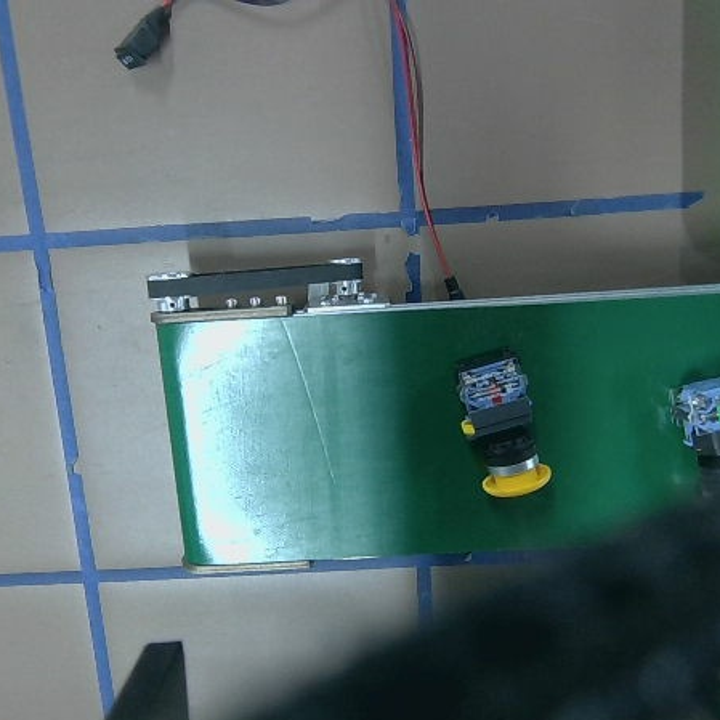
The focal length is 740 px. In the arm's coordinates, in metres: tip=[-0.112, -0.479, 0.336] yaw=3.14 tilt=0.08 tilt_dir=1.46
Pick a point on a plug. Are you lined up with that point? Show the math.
Plug: at (153, 28)
Spot straight below the gripper: (376, 394)
Gap right in the picture ≈ -0.127 m
Gap up in the picture ≈ 0.212 m
Picture right, in the arm's axes = (cos(yaw), sin(yaw)) = (cos(3.14), sin(3.14)) = (-1.000, 0.002)
Picture up, in the arm's axes = (-sin(yaw), cos(yaw)) = (-0.002, -1.000)
Move = gap right × picture right + gap up × picture up = -0.127 × (-1.000, 0.002) + 0.212 × (-0.002, -1.000) = (0.127, -0.212) m
New position = tip + move = (-0.112, -0.479) + (0.127, -0.212) = (0.015, -0.691) m
Distance to move = √(0.127² + (-0.212)²) = 0.247 m
Lined up (within 0.02 m)? 0.247 ≥ 0.02, so no
